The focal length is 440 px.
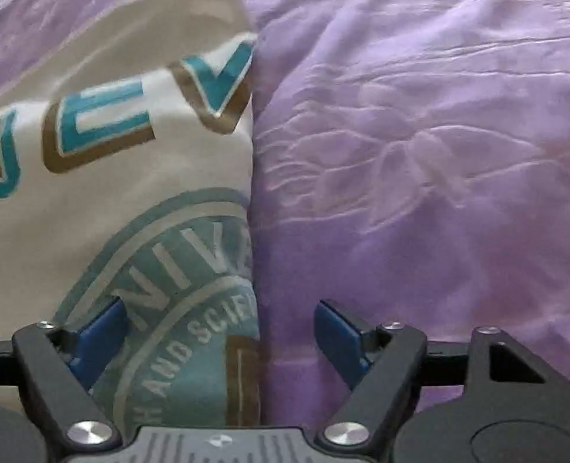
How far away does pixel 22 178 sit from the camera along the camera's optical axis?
0.551ft

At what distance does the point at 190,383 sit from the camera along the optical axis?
13.5 cm

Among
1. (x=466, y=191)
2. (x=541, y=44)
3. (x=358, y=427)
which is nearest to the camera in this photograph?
(x=358, y=427)

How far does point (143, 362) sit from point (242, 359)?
33mm

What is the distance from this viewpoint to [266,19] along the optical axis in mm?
278

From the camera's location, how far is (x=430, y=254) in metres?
0.17

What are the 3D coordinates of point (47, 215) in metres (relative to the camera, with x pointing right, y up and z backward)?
(-0.096, 0.006, -0.160)

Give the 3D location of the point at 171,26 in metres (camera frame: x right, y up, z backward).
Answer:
(-0.067, 0.126, -0.240)

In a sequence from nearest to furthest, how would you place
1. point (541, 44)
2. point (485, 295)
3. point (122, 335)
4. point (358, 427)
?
point (358, 427) → point (122, 335) → point (485, 295) → point (541, 44)

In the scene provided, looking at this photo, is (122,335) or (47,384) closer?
(47,384)

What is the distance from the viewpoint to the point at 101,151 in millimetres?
169

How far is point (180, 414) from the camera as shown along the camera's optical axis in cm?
13.1

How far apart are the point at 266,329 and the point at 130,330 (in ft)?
0.17

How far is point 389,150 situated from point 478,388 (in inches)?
5.93

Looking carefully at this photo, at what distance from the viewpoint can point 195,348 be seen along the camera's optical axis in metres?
0.14

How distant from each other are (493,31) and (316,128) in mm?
157

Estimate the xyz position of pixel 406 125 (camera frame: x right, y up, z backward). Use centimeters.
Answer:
(6.2, 5.2, -21.1)

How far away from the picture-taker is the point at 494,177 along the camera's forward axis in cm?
18.8

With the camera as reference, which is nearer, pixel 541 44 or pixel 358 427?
pixel 358 427

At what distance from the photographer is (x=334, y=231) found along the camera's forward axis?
0.18 metres

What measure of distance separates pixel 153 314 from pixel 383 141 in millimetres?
134

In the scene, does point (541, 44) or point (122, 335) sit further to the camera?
point (541, 44)

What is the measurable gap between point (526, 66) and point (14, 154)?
0.951ft
